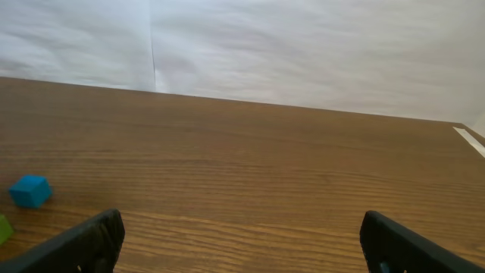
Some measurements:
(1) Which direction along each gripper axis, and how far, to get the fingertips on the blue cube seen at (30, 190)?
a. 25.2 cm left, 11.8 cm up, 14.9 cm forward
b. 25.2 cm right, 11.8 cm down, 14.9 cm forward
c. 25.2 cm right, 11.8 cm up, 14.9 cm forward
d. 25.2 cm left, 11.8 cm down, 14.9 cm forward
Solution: d
